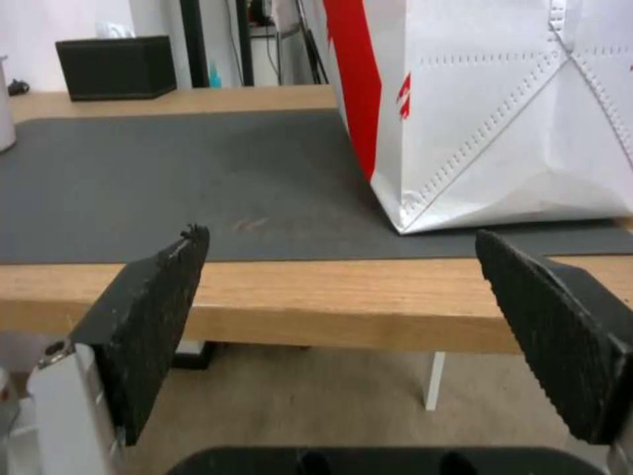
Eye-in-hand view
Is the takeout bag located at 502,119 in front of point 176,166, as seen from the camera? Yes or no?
yes
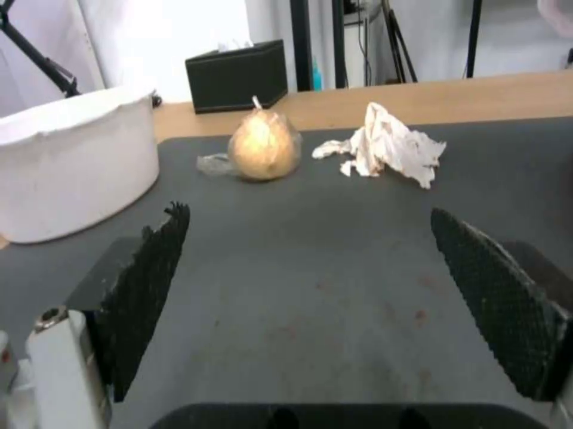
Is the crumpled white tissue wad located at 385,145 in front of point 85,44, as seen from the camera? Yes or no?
yes
